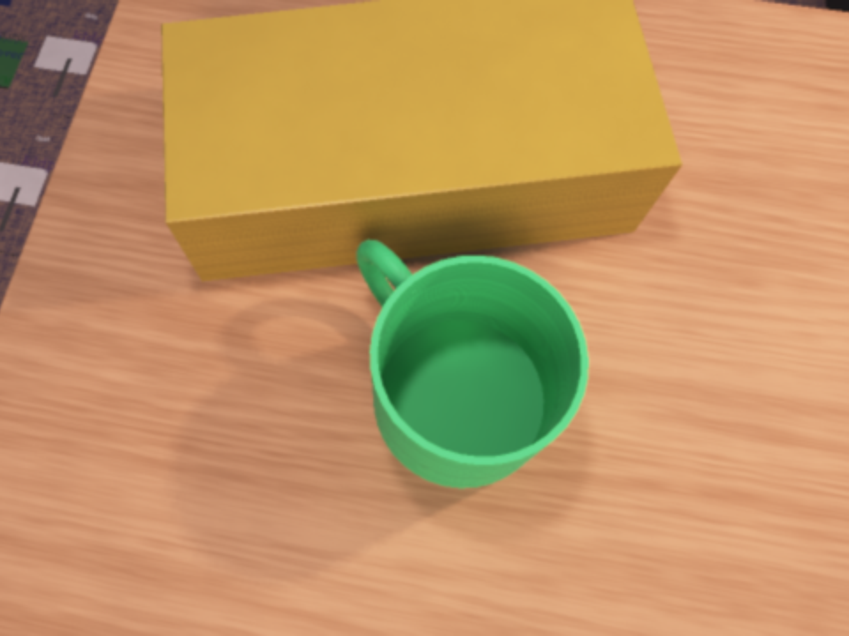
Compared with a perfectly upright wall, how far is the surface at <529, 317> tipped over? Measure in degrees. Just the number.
0
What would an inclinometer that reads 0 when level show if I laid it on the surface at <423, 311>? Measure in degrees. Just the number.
90
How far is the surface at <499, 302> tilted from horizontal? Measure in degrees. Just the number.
90
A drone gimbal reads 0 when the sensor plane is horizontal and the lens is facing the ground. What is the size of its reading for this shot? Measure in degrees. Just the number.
20
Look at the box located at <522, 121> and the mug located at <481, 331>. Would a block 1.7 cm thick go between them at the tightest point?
no
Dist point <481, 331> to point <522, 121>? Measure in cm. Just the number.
10.6
